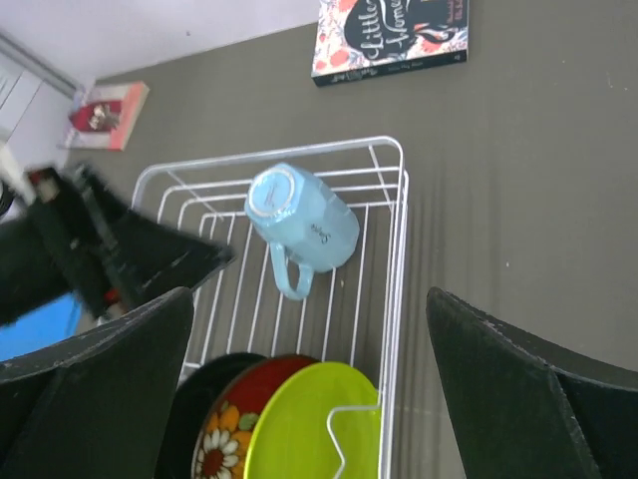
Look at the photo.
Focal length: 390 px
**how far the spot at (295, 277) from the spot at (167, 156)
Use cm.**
32.2

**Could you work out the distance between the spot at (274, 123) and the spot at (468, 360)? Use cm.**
49.7

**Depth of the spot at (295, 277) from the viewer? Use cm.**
45.7

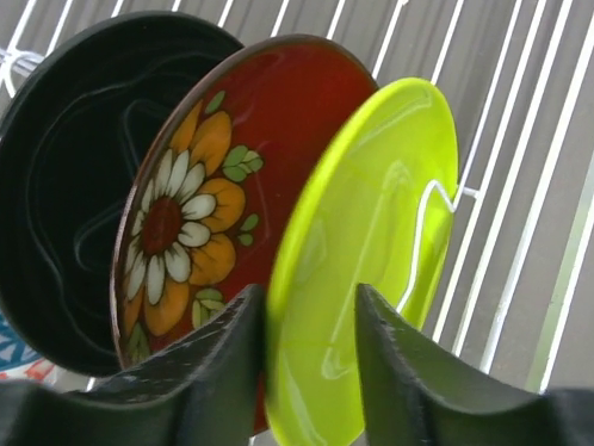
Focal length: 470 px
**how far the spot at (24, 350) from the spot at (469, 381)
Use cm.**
23.3

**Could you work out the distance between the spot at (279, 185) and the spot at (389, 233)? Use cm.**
4.6

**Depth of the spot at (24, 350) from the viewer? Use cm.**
23.6

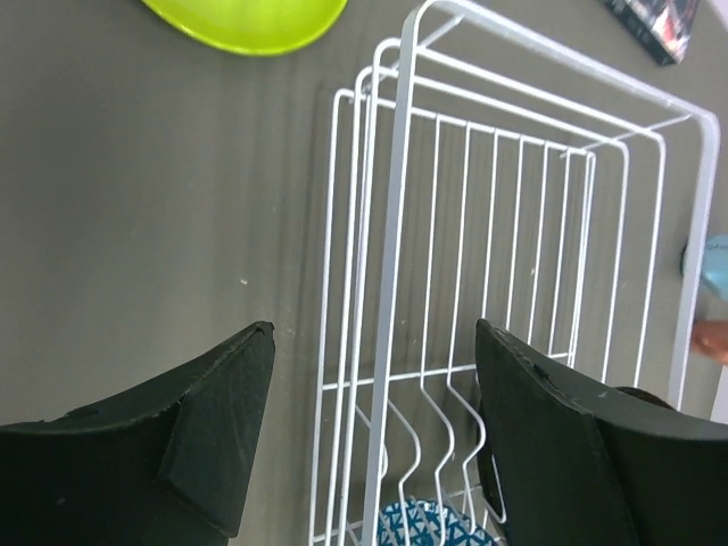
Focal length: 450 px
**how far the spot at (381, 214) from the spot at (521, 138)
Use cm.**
16.0

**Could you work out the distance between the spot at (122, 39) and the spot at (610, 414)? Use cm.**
27.0

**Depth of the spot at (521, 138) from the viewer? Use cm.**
38.7

